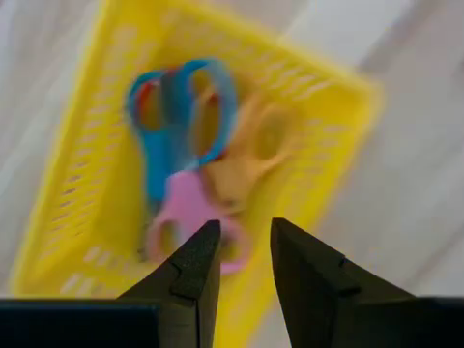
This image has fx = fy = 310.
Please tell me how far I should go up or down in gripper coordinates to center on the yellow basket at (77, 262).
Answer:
5.7 centimetres down
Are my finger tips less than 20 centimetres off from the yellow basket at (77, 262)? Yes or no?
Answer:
yes
